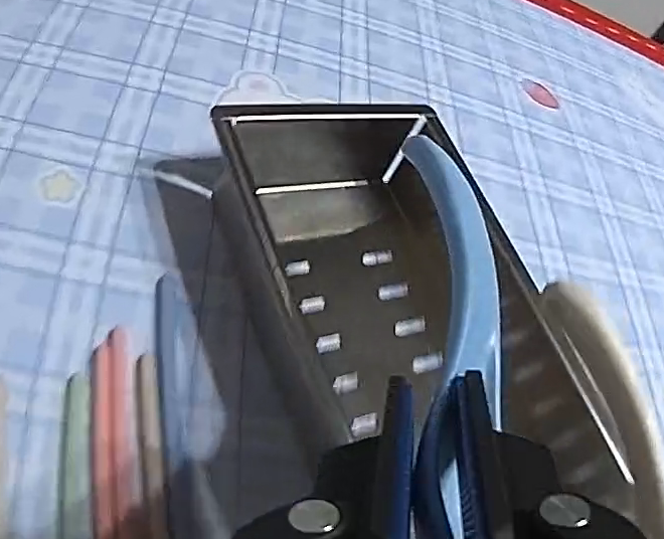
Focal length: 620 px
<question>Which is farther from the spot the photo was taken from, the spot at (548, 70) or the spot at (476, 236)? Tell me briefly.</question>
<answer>The spot at (548, 70) is the farther one.</answer>
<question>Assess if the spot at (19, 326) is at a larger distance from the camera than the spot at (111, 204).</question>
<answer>Nope.</answer>
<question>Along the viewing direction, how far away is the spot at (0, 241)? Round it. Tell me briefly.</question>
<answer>Roughly 8 in from the viewpoint.</answer>
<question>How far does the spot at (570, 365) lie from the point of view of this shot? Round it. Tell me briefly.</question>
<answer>8 in or so.</answer>
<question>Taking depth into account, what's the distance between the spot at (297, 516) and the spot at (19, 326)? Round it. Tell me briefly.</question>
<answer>They're about 6 in apart.</answer>
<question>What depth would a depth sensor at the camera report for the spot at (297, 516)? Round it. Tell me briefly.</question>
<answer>Around 3 in.</answer>
